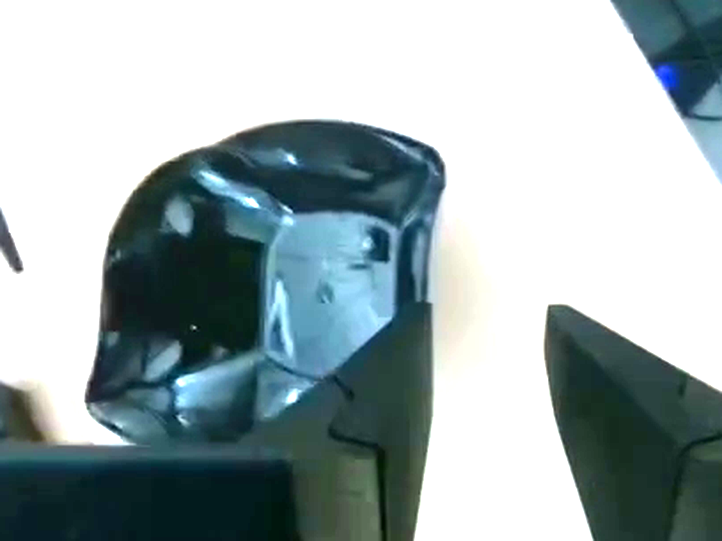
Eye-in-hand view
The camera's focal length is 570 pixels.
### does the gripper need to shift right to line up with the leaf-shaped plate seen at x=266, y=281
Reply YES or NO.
NO

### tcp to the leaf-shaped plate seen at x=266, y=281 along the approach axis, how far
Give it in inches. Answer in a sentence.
The gripper's remaining advance to be level with the leaf-shaped plate seen at x=266, y=281 is 1.2 in.

